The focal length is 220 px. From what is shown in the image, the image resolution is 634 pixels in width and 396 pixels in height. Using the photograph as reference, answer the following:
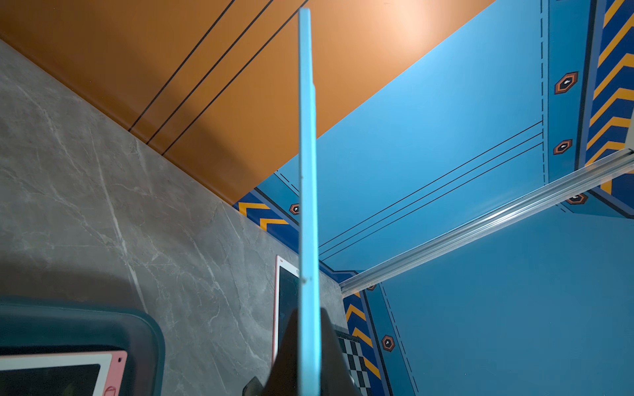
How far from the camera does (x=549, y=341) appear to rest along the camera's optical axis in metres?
0.540

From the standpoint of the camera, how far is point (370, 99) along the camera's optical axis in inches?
18.86

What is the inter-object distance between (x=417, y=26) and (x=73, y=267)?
0.638 meters

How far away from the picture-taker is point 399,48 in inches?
16.65

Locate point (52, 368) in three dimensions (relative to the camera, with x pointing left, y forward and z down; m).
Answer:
(0.261, 0.224, 0.165)

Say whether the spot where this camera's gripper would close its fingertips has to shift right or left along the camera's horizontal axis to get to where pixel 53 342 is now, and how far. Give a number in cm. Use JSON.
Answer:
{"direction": "left", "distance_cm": 27.5}

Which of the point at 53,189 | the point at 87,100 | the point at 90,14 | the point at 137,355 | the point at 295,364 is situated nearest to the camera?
the point at 295,364

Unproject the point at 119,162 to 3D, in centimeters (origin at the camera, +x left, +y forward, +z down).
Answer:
(34.6, 40.3, -5.5)

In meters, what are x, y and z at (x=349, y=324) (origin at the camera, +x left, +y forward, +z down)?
(-0.152, 0.861, 0.473)

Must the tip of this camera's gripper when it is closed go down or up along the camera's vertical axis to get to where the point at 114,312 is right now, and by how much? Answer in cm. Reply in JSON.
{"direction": "down", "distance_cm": 7.6}

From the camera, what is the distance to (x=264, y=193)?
0.613m

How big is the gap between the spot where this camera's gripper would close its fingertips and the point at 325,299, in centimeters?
72.1

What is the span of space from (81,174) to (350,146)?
0.503 meters

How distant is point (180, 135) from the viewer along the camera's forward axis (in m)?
0.489

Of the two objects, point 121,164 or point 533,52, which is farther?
point 533,52

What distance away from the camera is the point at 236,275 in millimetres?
496

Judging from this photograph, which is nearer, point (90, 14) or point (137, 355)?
point (137, 355)

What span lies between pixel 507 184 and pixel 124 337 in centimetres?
94.8

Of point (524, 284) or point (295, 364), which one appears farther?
point (524, 284)

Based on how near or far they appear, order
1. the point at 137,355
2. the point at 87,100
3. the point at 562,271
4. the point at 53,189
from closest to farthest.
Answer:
the point at 137,355 → the point at 53,189 → the point at 87,100 → the point at 562,271

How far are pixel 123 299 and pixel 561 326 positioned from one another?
921mm

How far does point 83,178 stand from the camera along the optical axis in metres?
0.343

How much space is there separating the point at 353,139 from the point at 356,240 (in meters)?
0.374

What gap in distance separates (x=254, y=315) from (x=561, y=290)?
2.551 feet

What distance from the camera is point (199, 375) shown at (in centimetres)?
34.4

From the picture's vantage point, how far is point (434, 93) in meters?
0.483

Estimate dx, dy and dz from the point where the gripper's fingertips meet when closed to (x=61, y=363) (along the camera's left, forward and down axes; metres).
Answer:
(0.258, 0.134, 0.115)
